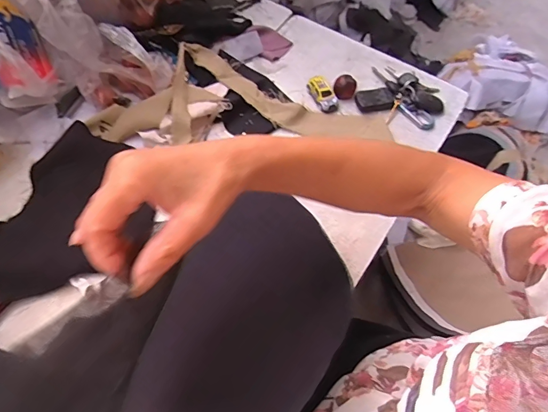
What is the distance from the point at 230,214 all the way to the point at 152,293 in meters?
0.16

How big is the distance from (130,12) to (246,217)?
451 millimetres

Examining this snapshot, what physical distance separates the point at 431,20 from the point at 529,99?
45.2 centimetres

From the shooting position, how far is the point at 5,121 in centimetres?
56.8

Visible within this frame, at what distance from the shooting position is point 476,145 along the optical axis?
3.243 ft

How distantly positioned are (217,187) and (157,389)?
20.4 cm

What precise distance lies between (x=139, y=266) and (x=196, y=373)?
0.16 meters

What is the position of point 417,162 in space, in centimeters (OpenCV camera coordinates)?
(12.2, -3.6, 34.6)

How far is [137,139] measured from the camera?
571 millimetres

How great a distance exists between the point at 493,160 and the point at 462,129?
15.8 cm

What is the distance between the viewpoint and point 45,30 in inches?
18.47

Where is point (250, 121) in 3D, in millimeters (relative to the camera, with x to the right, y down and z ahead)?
(-36, -128, 614)

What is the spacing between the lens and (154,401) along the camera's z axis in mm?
335

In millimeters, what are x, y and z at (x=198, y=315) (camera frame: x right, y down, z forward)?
(-70, 102, 365)

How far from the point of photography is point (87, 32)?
50.3 cm

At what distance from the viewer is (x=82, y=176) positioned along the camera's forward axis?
543 millimetres

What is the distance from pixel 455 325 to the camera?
739mm

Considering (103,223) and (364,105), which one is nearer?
(103,223)

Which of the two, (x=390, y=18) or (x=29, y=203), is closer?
(x=29, y=203)

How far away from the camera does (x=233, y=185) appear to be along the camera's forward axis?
25.8cm

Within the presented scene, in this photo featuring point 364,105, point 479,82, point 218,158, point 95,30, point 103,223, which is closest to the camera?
point 103,223

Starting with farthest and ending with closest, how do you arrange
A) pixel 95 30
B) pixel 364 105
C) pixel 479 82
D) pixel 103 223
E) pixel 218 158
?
pixel 479 82, pixel 364 105, pixel 95 30, pixel 218 158, pixel 103 223

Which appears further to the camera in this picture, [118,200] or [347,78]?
[347,78]
